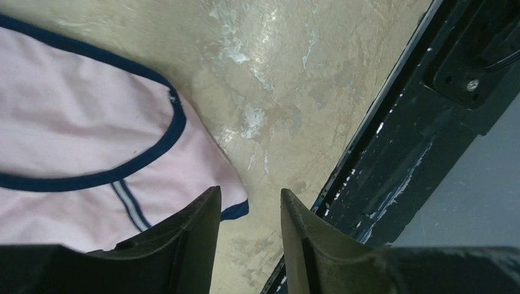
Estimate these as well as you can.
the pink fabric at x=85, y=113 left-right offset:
9.3 cm to the left
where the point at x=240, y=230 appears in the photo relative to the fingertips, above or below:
below
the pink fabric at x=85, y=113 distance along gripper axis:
3.2 cm
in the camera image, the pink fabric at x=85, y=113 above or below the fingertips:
above
